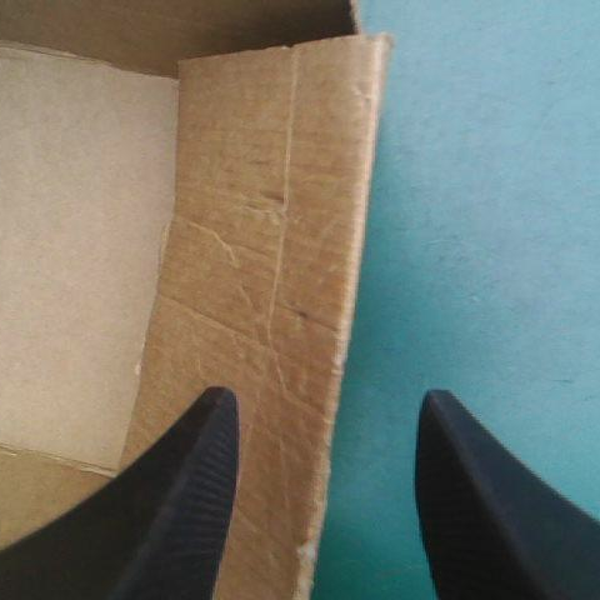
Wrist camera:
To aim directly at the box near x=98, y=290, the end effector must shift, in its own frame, down.
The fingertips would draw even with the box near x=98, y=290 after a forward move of 137 mm.
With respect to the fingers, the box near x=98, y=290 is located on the left.
